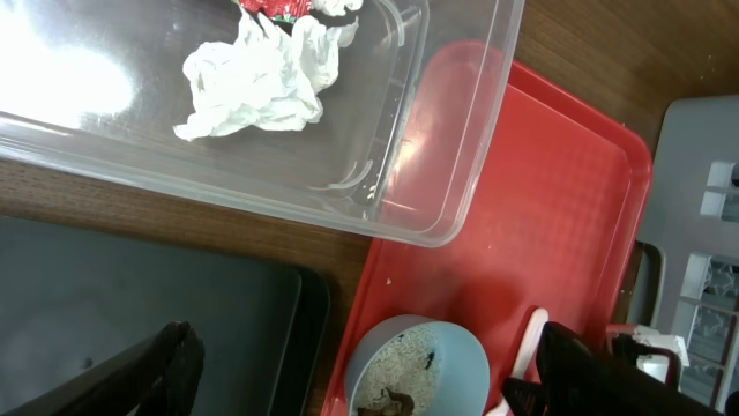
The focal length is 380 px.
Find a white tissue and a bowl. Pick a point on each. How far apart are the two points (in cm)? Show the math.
White tissue: at (260, 80), depth ≈ 21.4 cm
Bowl: at (422, 370), depth ≈ 32.0 cm
Gap across the image ≈ 23.7 cm
Depth gap = 32.0 - 21.4 = 10.6 cm
Distance = sqrt(gap across the image^2 + depth gap^2) = sqrt(23.7^2 + 10.6^2) = 26.0 cm
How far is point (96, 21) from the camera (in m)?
0.212
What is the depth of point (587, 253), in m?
0.397
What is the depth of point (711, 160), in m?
0.385
